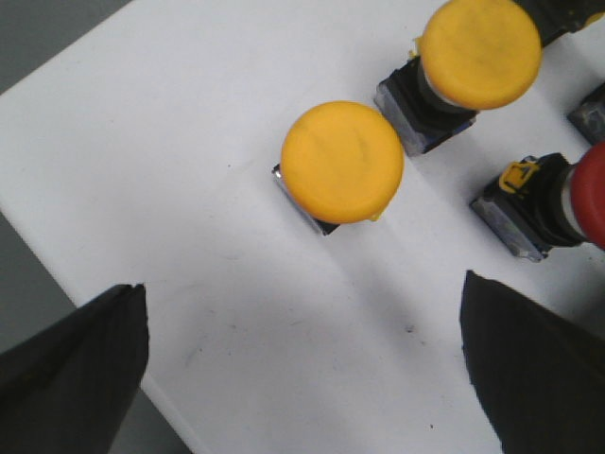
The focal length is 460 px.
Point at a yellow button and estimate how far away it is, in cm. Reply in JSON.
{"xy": [341, 165], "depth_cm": 14.0}
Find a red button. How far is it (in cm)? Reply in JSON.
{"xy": [589, 174], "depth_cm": 14.5}
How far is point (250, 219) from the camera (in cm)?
21.2
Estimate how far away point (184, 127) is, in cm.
21.4
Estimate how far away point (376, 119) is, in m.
0.143
